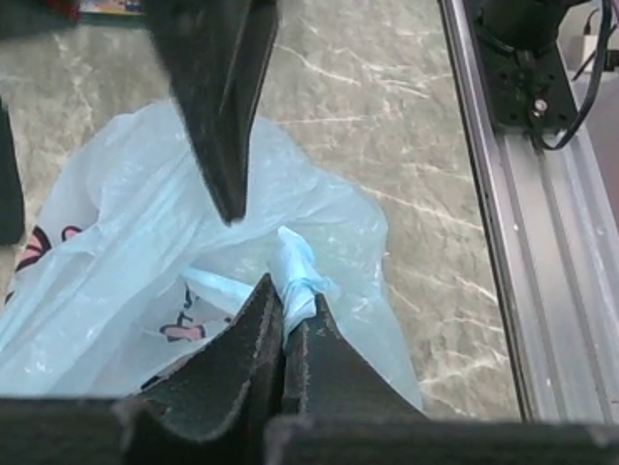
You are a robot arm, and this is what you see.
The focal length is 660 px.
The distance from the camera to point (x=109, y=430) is 1.4in.
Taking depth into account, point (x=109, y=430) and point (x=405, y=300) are 16.0in apart.
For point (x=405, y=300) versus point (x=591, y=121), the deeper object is point (x=591, y=121).
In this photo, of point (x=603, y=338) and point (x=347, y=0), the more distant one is point (x=347, y=0).
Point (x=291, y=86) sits 19.9in from the camera.
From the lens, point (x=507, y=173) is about 19.1in away.
